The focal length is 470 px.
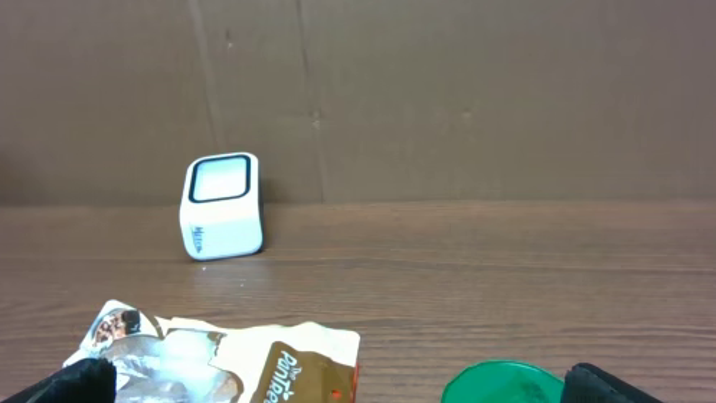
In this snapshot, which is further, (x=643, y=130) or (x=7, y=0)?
(x=7, y=0)

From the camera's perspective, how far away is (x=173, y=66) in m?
0.619

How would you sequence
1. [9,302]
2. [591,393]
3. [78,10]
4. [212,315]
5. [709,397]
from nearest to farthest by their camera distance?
[591,393] < [709,397] < [212,315] < [9,302] < [78,10]

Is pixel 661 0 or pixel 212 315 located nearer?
pixel 212 315

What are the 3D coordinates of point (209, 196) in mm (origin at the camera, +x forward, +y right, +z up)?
(527, -169, 6)

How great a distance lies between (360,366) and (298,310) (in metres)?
0.096

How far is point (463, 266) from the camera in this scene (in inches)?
18.70

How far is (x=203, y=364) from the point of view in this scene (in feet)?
1.114

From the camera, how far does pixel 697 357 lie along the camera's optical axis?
0.340m

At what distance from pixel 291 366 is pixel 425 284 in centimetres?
16.9

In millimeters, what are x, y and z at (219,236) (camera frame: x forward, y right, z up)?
(518, -155, -40)

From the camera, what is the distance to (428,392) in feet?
1.082

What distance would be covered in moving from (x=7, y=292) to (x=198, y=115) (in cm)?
31.2

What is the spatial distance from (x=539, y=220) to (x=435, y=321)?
0.730ft

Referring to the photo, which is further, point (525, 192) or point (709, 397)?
point (525, 192)

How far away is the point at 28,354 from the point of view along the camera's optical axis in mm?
398

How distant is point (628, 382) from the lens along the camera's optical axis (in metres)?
0.324

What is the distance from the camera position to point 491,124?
57.4 cm

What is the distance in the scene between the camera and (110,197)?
733 millimetres

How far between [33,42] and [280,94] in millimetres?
369

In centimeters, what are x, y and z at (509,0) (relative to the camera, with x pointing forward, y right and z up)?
(51.5, 16.3, 21.7)

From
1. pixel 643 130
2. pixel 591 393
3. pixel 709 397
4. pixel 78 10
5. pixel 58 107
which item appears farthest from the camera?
pixel 58 107

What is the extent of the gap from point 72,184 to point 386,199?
0.510 m
